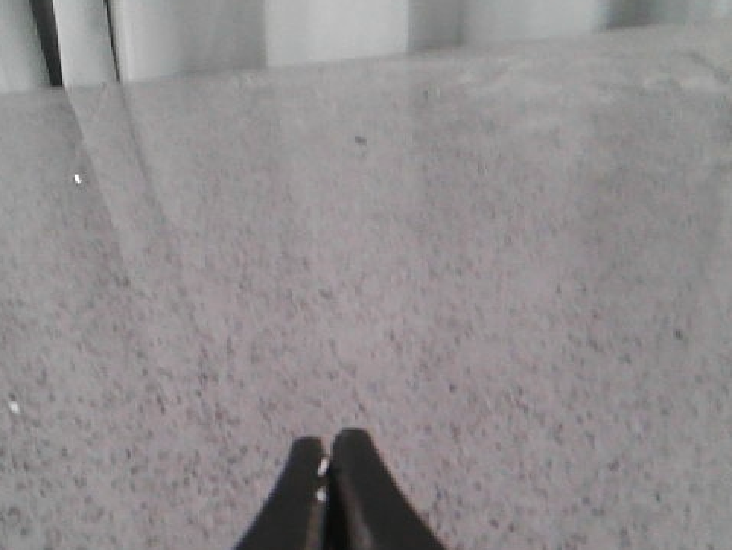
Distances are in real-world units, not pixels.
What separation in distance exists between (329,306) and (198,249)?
0.082m

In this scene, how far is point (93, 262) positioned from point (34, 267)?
0.026 metres

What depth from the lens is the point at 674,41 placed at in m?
0.600

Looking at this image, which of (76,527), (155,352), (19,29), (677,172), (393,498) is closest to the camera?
(393,498)

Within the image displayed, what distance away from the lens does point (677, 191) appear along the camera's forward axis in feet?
1.187

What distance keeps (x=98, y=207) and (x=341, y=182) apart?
127 mm

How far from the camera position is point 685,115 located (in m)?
0.456

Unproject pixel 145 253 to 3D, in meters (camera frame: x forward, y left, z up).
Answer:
(0.335, 0.100, 0.010)

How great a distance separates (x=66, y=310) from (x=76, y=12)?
35.8 centimetres

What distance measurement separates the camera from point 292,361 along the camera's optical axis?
0.844 feet

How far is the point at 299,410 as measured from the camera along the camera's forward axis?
23.5 centimetres

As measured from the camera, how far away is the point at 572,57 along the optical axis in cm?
58.4

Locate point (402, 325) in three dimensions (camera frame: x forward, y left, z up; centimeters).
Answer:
(27.4, -1.3, -1.8)

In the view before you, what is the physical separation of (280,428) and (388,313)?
7.2cm

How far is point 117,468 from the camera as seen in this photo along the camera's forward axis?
8.48 inches

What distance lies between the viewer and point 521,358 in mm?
253

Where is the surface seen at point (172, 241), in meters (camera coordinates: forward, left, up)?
(0.344, 0.090, 0.016)

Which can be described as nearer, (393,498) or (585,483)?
(393,498)

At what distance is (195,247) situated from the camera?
33.7cm

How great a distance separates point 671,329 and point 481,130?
0.221 m

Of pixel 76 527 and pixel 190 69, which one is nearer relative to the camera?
pixel 76 527

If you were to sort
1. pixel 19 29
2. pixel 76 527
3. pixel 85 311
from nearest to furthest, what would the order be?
pixel 76 527
pixel 85 311
pixel 19 29
